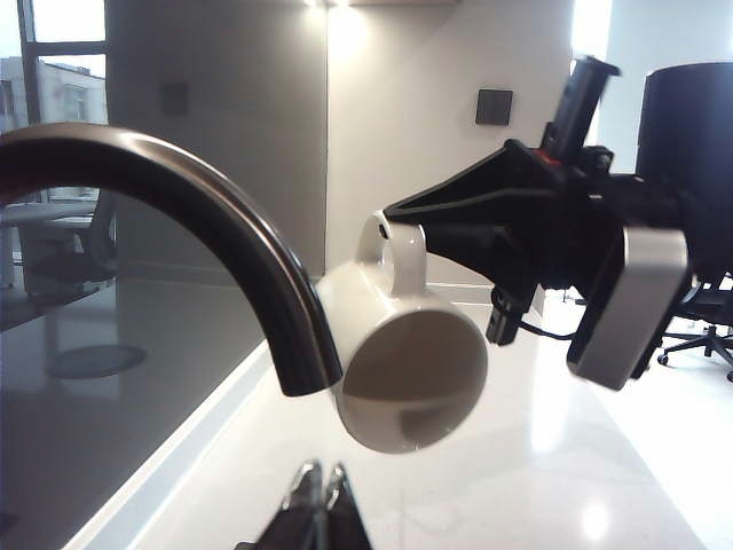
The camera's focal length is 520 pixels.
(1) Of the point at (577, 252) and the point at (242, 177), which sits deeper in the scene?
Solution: Measured from the camera, the farther of the point at (577, 252) and the point at (242, 177) is the point at (242, 177).
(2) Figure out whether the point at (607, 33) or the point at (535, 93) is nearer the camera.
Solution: Comparing how far the point at (535, 93) and the point at (607, 33) are from the camera, the nearer is the point at (535, 93).
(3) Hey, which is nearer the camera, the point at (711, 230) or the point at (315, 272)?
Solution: In the comparison between the point at (711, 230) and the point at (315, 272), the closer to the camera is the point at (711, 230).
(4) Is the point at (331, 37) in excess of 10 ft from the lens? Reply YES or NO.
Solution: NO.
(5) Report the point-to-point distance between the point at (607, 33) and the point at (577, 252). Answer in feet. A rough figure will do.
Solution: The segment joining the point at (607, 33) and the point at (577, 252) has a length of 12 ft.
